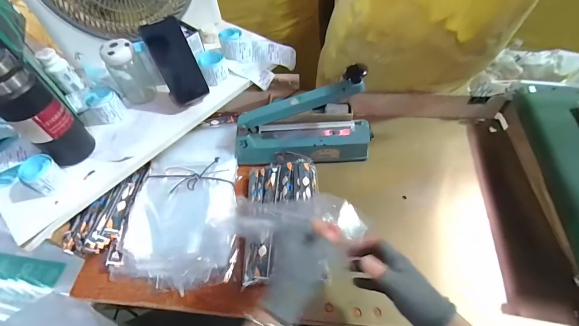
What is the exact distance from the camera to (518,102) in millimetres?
638

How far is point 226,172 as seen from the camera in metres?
0.623

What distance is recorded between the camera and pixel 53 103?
475 millimetres

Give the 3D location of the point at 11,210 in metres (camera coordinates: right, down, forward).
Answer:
(-0.493, 0.085, 0.488)

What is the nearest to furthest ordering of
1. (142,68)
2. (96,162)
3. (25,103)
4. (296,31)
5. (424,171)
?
(25,103) < (96,162) < (142,68) < (424,171) < (296,31)

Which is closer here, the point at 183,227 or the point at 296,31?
the point at 183,227

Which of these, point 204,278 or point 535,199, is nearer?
point 204,278

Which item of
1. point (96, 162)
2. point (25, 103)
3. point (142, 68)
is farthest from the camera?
point (142, 68)

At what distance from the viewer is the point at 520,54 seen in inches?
36.36

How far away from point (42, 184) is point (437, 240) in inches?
31.62

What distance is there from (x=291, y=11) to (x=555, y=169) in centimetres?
98.0

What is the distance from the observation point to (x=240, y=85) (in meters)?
0.673

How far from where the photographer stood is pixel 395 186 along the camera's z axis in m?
0.743

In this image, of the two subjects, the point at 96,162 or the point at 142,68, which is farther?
the point at 142,68

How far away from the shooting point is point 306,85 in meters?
1.301

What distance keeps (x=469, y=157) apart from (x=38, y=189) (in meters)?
0.880

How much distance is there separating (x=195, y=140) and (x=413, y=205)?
0.551m

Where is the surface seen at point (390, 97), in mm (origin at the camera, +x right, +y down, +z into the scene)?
(267, -173, 763)

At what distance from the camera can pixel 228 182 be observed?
2.018 feet

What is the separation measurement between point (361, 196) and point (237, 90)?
430 millimetres

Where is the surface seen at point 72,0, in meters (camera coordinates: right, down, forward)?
(-0.458, -0.343, 0.586)

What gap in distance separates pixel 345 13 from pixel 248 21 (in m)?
0.649

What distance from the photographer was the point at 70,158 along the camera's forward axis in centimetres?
53.6
